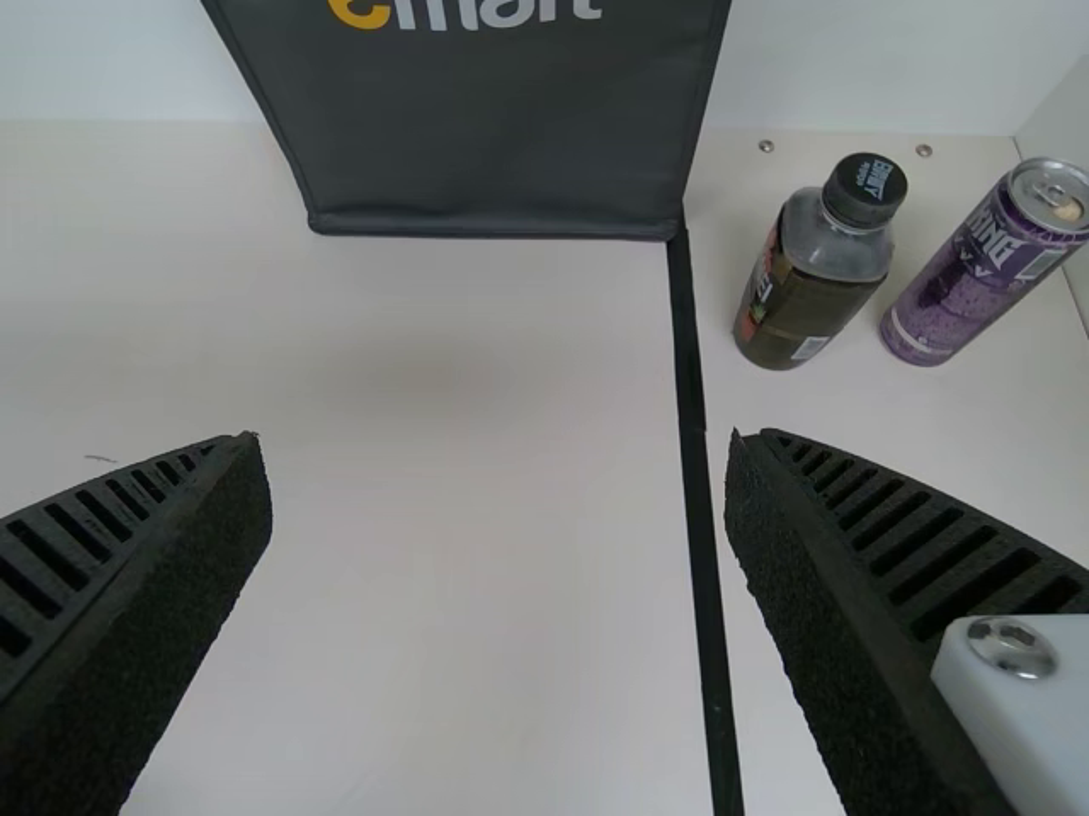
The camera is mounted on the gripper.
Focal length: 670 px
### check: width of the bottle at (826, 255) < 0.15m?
Yep.

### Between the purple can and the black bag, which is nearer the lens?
The purple can is nearer the lens.

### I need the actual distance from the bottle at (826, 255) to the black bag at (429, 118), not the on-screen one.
The distance is about 0.269m.

